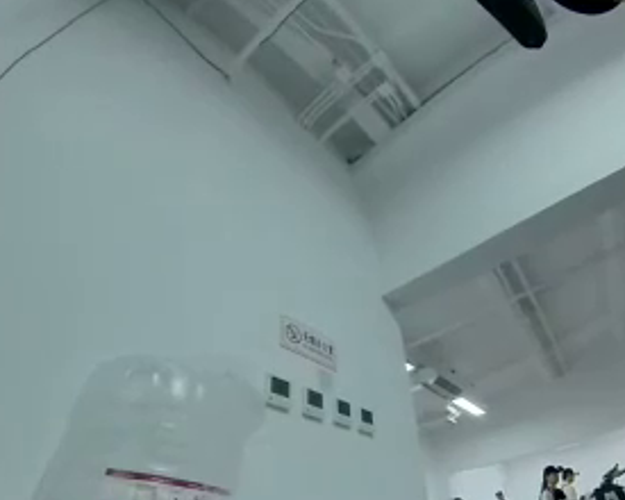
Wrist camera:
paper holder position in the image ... Paper holder not found.
pixel of the bottle ... x=164, y=473
